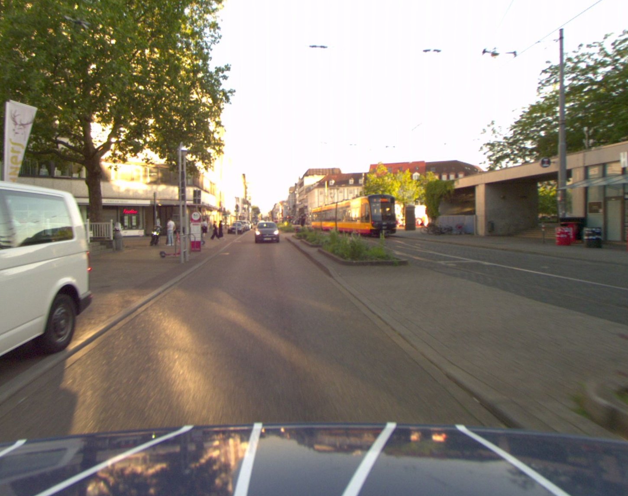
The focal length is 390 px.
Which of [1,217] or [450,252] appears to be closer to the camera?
[1,217]

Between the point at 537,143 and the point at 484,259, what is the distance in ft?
76.5

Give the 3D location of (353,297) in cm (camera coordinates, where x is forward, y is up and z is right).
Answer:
(838, -100, 72)

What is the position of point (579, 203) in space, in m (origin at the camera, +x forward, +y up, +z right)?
(22.86, 2.43, 13.59)

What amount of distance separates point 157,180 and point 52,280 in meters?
38.6

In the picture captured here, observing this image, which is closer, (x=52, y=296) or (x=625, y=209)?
(x=52, y=296)

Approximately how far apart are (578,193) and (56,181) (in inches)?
1342

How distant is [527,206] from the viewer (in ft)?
105

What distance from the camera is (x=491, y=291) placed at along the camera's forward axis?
858cm

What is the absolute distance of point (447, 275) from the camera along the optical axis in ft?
35.8

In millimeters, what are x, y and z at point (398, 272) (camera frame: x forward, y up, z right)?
(11486, -651, 2211)

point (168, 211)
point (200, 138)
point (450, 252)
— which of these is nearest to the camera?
point (450, 252)

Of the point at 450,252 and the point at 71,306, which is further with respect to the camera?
the point at 450,252

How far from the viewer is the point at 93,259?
15393 millimetres

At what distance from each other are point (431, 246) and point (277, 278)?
487 inches

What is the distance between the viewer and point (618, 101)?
26.1m

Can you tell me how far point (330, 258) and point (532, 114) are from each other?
28.6 meters

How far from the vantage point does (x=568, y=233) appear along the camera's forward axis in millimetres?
20512

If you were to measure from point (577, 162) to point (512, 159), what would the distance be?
13.8m

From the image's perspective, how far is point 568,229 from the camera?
2045 centimetres

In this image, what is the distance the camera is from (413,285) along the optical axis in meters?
9.52

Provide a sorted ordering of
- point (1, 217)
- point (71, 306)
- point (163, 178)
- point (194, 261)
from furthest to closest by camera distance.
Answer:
point (163, 178) → point (194, 261) → point (71, 306) → point (1, 217)

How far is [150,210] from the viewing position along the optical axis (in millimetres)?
38464
